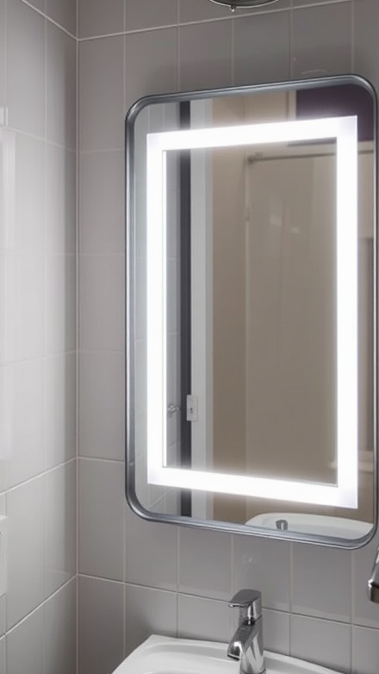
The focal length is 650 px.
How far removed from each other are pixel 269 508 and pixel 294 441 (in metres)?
0.14

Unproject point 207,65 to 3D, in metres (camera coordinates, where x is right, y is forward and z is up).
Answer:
(0.04, 1.33, 0.57)

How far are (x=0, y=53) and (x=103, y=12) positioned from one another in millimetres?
345

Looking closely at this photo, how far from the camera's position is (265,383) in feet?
4.31

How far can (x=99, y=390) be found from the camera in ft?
4.82

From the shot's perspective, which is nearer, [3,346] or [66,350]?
[3,346]

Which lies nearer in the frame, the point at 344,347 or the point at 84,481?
the point at 344,347

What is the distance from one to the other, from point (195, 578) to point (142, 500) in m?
0.19

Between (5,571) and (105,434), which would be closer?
(5,571)

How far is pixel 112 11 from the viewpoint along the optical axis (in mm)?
1409

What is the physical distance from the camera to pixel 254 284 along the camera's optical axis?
1313 millimetres

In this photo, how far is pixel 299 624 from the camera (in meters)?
1.31

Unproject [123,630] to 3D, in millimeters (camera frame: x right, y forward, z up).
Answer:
(-145, 1457, -646)

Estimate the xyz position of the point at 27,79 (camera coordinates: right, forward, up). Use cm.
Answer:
(-32, 127, 51)

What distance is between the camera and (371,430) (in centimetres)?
123

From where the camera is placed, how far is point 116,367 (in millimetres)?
1447

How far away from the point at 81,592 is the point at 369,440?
75 cm

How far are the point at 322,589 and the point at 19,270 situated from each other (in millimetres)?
860

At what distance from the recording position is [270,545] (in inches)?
52.0

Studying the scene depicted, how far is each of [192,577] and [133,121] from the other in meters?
0.98

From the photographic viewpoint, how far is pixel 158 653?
1.36m
